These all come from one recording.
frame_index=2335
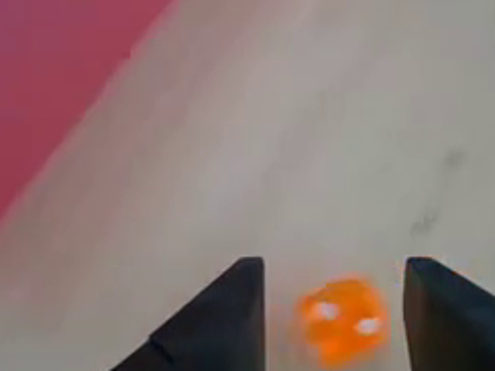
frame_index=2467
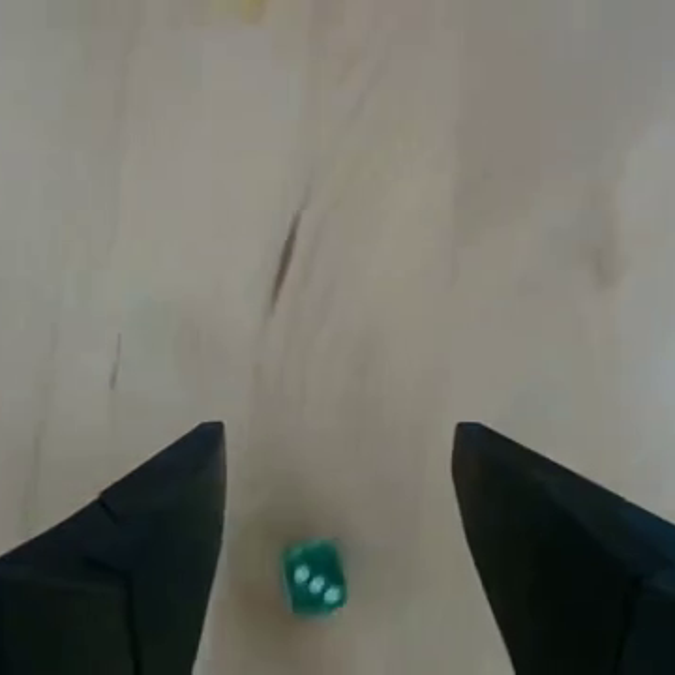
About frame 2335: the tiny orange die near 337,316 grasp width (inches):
0.7
